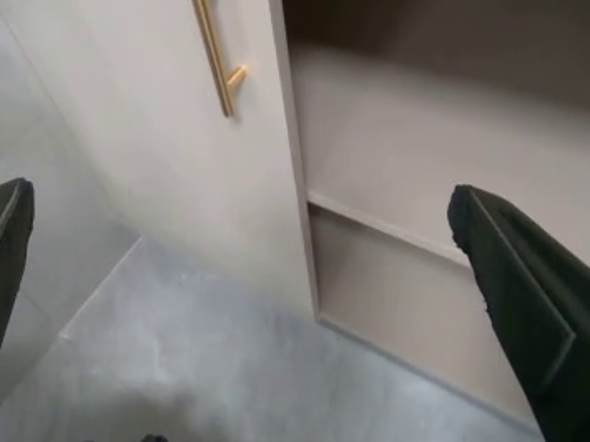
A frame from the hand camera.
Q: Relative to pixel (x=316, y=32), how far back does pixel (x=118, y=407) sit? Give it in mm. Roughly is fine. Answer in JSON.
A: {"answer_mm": 163}
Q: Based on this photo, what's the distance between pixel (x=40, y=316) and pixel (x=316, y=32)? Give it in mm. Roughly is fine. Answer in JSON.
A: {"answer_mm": 669}
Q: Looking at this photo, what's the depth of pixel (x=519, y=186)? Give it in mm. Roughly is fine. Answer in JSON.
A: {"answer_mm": 594}
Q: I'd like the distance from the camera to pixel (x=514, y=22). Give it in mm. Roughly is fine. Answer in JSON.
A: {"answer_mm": 684}
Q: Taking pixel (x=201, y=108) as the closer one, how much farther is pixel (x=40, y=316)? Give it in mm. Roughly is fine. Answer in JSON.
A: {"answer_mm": 366}
